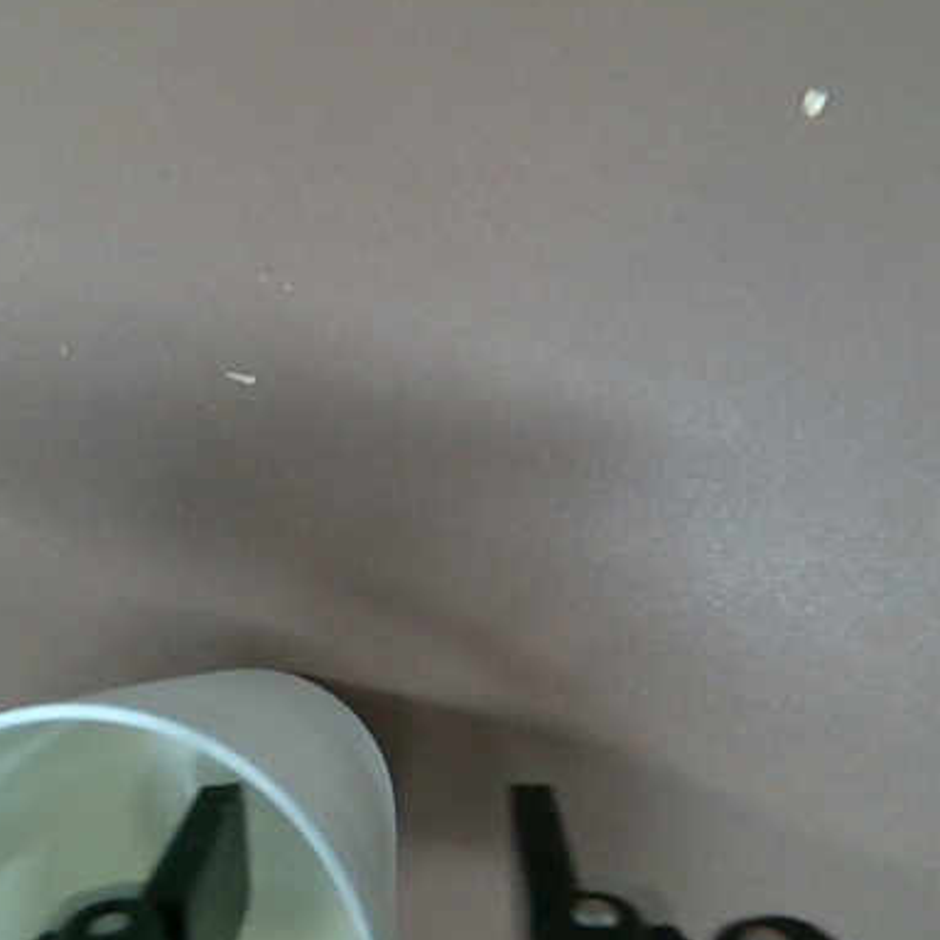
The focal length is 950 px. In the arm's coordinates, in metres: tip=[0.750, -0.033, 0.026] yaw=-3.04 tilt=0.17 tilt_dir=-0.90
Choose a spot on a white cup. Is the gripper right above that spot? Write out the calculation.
White cup: at (89, 872)
Spot straight below the gripper: (375, 828)
Error right in the picture ≈ -0.054 m
Error up in the picture ≈ -0.012 m
Picture right, in the arm's axes = (cos(yaw), sin(yaw)) = (cos(-3.04), sin(-3.04)) = (-0.995, -0.101)
Picture up, in the arm's axes = (-sin(yaw), cos(yaw)) = (0.101, -0.995)
Move = error right × picture right + error up × picture up = -0.054 × (-0.995, -0.101) + (-0.012) × (0.101, -0.995) = (0.053, 0.017) m
Goal = tip + move = (0.750, -0.033) + (0.053, 0.017) = (0.803, -0.016) m
Length of the move = √(0.053² + 0.017²) = 0.056 m
Lined up (within 0.02 m)? 0.056 ≥ 0.02, so no
